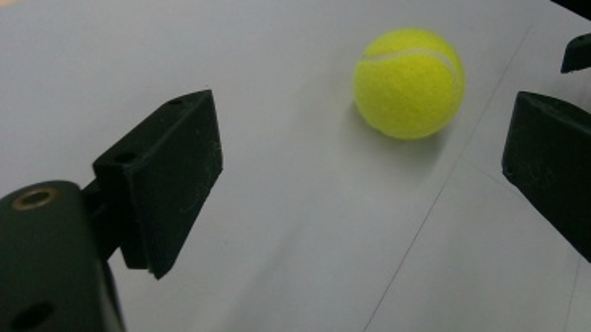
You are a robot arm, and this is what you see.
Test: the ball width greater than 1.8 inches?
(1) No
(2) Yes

(2)

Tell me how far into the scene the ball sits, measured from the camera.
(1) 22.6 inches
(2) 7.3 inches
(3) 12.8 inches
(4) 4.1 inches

(2)

